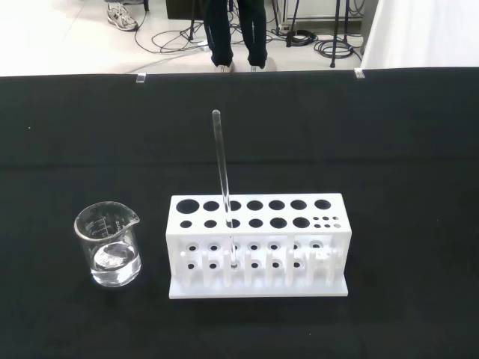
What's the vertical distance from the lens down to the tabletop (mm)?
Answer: It's 498 millimeters up.
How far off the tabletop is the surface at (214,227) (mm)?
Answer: It's 87 millimeters up.
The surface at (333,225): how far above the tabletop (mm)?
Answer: It's 90 millimeters up.
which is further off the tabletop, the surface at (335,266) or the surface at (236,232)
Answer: It's the surface at (236,232).
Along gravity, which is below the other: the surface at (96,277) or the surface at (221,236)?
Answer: It's the surface at (96,277).
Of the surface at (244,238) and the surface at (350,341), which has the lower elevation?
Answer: The surface at (350,341) is lower.
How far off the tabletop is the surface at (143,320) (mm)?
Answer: It's 0 millimeters up.
